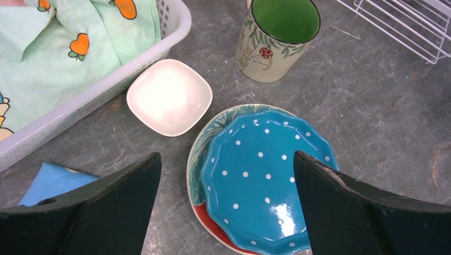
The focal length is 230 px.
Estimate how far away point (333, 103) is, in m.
0.415
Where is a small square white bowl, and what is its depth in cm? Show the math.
Location: (169, 94)
Edge pixels: (145, 124), (193, 70)
Span in the image = sqrt((193 - 145)^2 + (124 - 70)^2) = 72 px
True span ≈ 10.2 cm
Depth = focal length * true span / span in the image = 230 * 10.2 / 72 = 32.6 cm
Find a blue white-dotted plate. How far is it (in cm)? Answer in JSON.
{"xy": [254, 209], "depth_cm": 31.0}
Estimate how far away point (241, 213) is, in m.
0.306
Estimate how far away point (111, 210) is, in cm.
8.6
